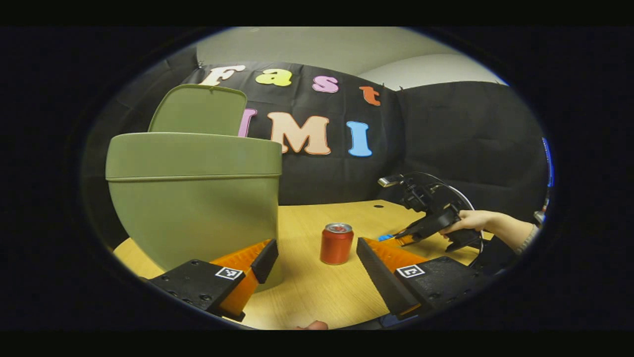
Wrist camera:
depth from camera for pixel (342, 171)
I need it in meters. 0.894 meters.
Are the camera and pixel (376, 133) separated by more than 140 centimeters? no
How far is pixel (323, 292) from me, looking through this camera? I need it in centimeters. I'd say 20.8 centimeters.
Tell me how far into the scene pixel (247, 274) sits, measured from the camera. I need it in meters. 0.077 meters.
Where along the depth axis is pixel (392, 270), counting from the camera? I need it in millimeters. Around 77 millimeters.
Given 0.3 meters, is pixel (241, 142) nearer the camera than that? yes
